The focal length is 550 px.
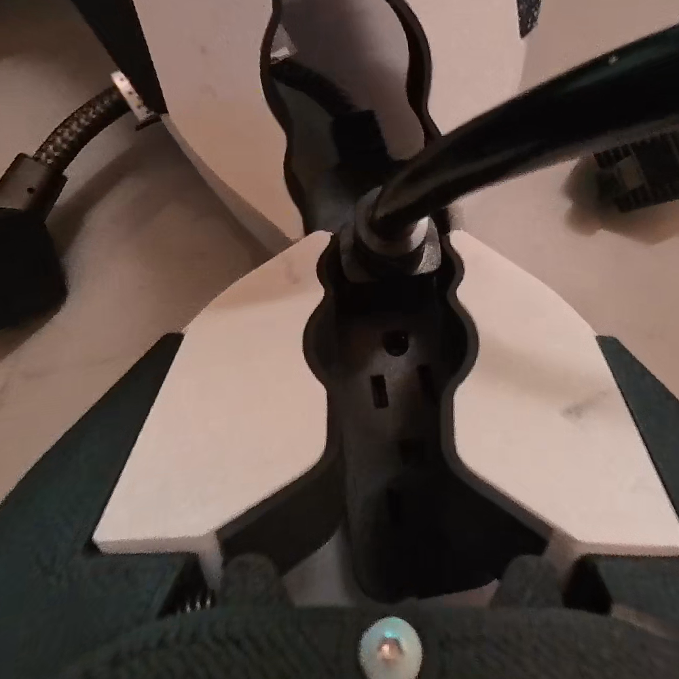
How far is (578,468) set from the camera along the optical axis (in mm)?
71

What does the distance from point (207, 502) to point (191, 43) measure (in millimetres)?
87

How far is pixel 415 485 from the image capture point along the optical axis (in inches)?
5.78

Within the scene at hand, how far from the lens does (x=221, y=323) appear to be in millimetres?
99

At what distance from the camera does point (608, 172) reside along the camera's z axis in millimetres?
157

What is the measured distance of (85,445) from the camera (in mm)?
80

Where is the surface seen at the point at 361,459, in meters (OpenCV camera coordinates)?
(0.007, 0.030, 0.150)

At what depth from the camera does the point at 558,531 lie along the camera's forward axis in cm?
6.5

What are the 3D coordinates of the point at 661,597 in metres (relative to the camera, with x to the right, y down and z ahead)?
(0.035, 0.027, 0.059)

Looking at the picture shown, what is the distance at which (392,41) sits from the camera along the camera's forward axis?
0.194 m

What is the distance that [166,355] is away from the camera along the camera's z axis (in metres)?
0.093

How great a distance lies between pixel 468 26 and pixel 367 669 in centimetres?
11.3

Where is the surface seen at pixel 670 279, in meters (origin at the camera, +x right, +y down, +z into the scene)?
(0.111, -0.021, 0.171)

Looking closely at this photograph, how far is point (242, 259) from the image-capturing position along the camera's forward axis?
184mm
